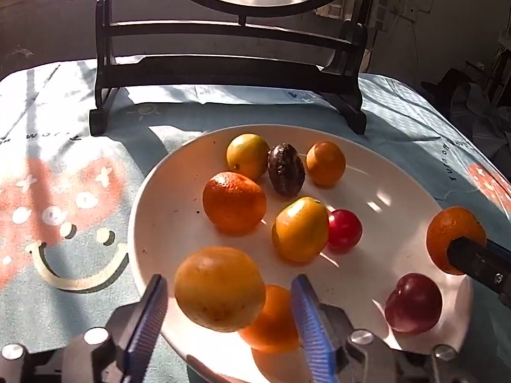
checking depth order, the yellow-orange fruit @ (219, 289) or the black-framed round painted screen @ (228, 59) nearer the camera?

Looks like the yellow-orange fruit.

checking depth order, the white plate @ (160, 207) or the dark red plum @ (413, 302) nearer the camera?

Looks like the dark red plum.

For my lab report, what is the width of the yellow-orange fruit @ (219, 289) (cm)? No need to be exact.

About 3 centimeters.

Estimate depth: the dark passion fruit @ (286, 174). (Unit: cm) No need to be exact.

Its depth is about 22 centimeters.

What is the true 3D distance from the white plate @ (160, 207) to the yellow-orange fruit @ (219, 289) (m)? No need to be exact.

0.11 meters or so.

